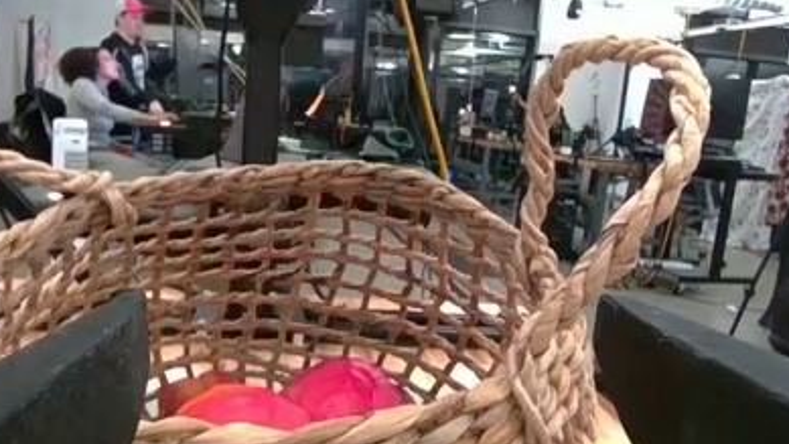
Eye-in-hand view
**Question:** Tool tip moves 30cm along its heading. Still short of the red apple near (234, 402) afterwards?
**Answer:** No.

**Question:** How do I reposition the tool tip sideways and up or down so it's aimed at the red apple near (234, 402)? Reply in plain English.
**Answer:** The gripper is lined up with the red apple near (234, 402) once it moves 4.9cm left and 12.5cm down.

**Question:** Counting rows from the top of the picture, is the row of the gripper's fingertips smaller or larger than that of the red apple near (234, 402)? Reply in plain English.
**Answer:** The row number is smaller for the gripper's fingertips.

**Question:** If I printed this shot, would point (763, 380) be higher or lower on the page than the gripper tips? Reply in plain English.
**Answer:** Point (763, 380) is lower in the shot.

